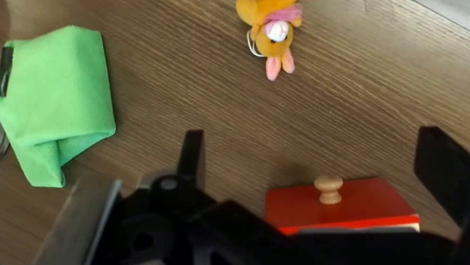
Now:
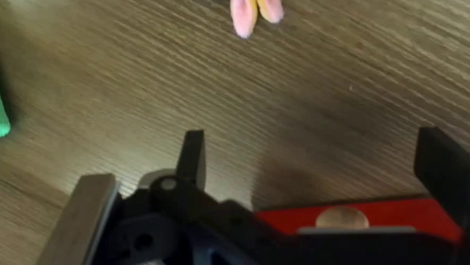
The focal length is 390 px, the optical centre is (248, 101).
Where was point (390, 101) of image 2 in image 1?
[351, 120]
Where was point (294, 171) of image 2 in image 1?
[295, 162]
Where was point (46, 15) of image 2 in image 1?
[150, 62]
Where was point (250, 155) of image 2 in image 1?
[269, 151]
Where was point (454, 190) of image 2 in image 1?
on the gripper
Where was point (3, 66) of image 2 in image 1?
[114, 91]
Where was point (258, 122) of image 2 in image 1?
[275, 131]
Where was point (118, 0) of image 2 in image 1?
[198, 55]
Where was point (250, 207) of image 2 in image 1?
[267, 186]
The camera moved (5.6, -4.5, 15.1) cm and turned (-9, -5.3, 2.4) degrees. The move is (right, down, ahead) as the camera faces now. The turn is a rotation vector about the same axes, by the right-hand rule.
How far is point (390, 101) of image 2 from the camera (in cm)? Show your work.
In image 1: (351, 120)
Lens distortion: small
With the camera's turn undone = (351, 120) rotated by (9, 5.3, -2.4) degrees = (391, 53)
Disparity in y = 53 - 101 = -48 px
Pixels from centre = 53 - 101 = -48 px
Depth = (focal length × move down - pixels from centre × move ahead) / disparity = (390 × (-4.5) - (-48) × 15.1) / (-48) = (-1755 - (-724.8)) / (-48) = -1030.2 / (-48) = 21.5 cm
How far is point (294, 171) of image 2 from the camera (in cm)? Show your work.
In image 1: (295, 162)
Lens distortion: small
With the camera's turn undone = (295, 162) rotated by (9, 5.3, -2.4) degrees = (333, 98)
Disparity in y = 98 - 171 = -73 px
Pixels from centre = 98 - 101 = -3 px
Depth = (focal length × move down - pixels from centre × move ahead) / disparity = (390 × (-4.5) - (-3) × 15.1) / (-73) = (-1755 - (-45.3)) / (-73) = -1709.7 / (-73) = 23.4 cm
